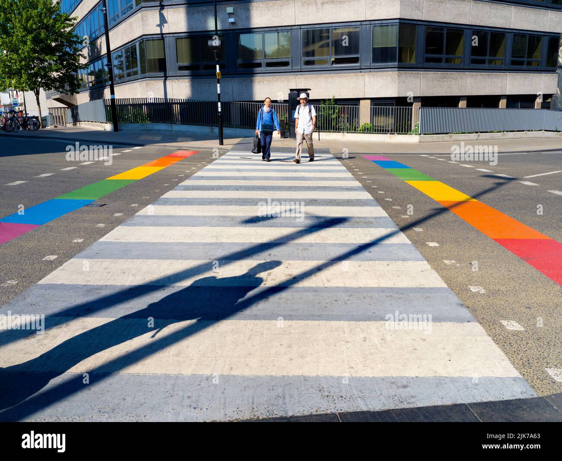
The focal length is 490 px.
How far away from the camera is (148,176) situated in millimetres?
13344

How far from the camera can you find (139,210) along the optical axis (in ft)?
30.5

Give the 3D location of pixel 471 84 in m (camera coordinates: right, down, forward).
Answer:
(11.54, -8.83, 29.67)

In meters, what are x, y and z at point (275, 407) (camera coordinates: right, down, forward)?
(-0.04, 1.22, 3.38)

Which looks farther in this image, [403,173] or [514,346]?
[403,173]

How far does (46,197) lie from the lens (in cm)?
1049

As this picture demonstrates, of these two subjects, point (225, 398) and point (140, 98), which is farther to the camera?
point (140, 98)

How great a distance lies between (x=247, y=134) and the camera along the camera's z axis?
2688 cm

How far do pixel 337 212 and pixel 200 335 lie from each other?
17.1 ft

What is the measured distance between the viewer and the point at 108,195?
35.4 feet

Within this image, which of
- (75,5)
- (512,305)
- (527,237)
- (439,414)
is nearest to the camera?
(439,414)

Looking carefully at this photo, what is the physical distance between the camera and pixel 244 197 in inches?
409

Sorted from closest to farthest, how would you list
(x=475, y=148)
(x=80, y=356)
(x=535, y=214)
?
1. (x=80, y=356)
2. (x=535, y=214)
3. (x=475, y=148)

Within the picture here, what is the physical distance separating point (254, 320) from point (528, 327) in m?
2.56

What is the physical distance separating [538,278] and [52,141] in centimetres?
2387

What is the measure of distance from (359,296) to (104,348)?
2618 mm

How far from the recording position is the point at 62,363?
3930 millimetres

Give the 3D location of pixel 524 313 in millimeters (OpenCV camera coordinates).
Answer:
(2410, 823, 4852)

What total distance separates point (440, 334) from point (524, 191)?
8160mm

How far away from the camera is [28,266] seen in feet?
20.3

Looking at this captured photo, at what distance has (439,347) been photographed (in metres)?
4.20

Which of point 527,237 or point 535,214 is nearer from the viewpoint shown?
point 527,237

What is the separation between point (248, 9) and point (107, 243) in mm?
24529
